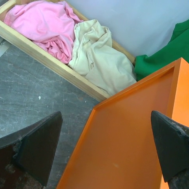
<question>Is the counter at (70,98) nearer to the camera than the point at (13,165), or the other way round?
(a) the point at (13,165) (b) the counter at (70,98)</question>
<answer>(a) the point at (13,165)</answer>
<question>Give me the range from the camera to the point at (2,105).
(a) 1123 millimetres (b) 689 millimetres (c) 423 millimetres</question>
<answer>(c) 423 millimetres</answer>
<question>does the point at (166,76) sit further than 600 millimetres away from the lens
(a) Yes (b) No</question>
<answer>(b) No</answer>
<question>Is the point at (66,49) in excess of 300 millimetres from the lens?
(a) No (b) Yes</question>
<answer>(b) Yes</answer>
